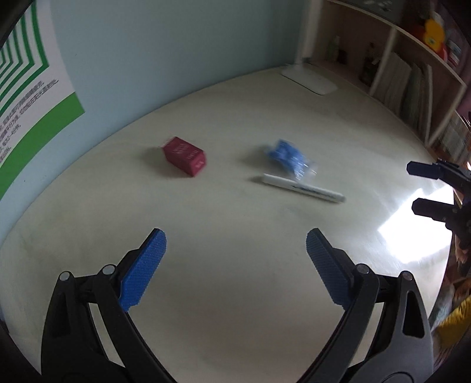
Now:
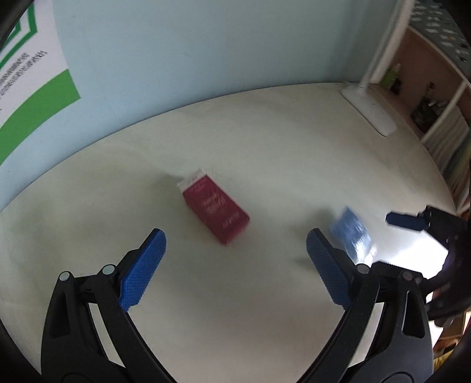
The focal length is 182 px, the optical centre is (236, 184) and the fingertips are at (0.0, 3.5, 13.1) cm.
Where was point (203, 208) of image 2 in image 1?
[174, 152]
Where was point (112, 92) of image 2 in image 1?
[106, 106]
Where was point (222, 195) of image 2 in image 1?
[186, 144]
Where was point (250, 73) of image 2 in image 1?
[202, 75]
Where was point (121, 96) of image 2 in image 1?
[113, 108]
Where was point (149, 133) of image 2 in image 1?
[136, 129]
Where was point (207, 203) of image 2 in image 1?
[177, 149]
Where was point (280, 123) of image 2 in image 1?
[227, 104]
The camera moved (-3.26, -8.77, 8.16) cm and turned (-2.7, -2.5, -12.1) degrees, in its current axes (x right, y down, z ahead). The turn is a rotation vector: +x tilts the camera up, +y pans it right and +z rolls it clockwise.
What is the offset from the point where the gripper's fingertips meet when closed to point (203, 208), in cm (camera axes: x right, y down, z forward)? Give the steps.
In image 1: (174, 152)
Lens distortion: small
Corrected for the turn = (174, 152) rotated by (2.7, 2.5, 12.1) degrees = (191, 132)
Parallax in y = 132 - 208 = -76 px
Pixels from centre = 132 - 184 = -52 px
Depth = (focal length × move down - pixels from centre × move ahead) / parallax = (182 × (-8.77) - (-52) × 8.16) / (-76) = (-1596.14 - (-424.32)) / (-76) = -1171.82 / (-76) = 15.4 cm
Right of the camera = (x - centre x) × depth / focal length = (203 - 236) × 15.4 / 182 = -2.8 cm
Down from the camera = (y - centre y) × depth / focal length = (208 - 184) × 15.4 / 182 = 2.0 cm
From the fingertips = (right, down, depth) - fingertips = (-2.8, 2.0, 15.4) - (0.0, 3.5, 13.1) = (-2.8, -1.5, 2.3) cm
Is that point where the fingertips would close? no
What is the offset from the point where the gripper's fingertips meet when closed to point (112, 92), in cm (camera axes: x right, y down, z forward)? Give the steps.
In image 1: (106, 106)
Lens distortion: too large to triangulate
Depth ≈ 18.0 cm
Right of the camera ≈ -17.0 cm
Down from the camera ≈ -12.5 cm
From the fingertips = (right, down, depth) - fingertips = (-17.0, -12.5, 18.0) - (0.0, 3.5, 13.1) = (-17.0, -16.0, 4.9) cm
Is that point where the fingertips would close? no
